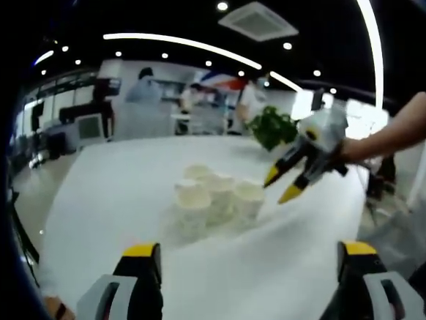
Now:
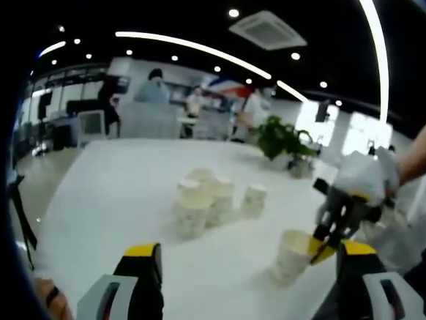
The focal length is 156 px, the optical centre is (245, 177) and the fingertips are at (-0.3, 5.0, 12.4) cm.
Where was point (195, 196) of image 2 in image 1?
[194, 196]
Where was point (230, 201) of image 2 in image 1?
[230, 196]
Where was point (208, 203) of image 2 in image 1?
[208, 201]
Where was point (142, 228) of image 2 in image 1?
[141, 232]
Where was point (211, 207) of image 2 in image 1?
[212, 205]
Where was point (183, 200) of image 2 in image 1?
[181, 201]
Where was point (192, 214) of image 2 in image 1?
[192, 215]
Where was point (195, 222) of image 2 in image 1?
[196, 223]
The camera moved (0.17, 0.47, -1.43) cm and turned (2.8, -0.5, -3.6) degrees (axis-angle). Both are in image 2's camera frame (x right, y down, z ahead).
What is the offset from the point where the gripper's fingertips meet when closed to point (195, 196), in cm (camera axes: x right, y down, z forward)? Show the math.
Match in image 1: (194, 196)
Lens distortion: small
Without the rotation = (194, 196) rotated by (-2.8, 0.5, 3.6) degrees = (194, 200)
Disparity in y = 200 - 196 = 4 px, too small to triangulate
Estimated depth: about 29.1 cm
Right of the camera: about -9.6 cm
Down from the camera: about 3.7 cm
From the fingertips = (right, down, depth) - fingertips = (-9.6, 3.7, 29.1) - (-0.3, 5.0, 12.4) = (-9.3, -1.3, 16.7) cm
Between the fingers? no
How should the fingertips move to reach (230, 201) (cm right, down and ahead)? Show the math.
Match in image 1: (230, 196)
Lens distortion: small
Without the rotation = (230, 196) rotated by (-2.8, 0.5, 3.6) degrees = (230, 203)
Disparity in y = 203 - 201 = 2 px, too small to triangulate
Estimated depth: about 33.8 cm
Right of the camera = (x - centre x) * depth / focal length = (230 - 245) * 33.8 / 156 = -3.2 cm
Down from the camera = (y - centre y) * depth / focal length = (201 - 177) * 33.8 / 156 = 5.2 cm
From the fingertips = (right, down, depth) - fingertips = (-3.2, 5.2, 33.8) - (-0.3, 5.0, 12.4) = (-2.9, 0.2, 21.4) cm
Between the fingers? no
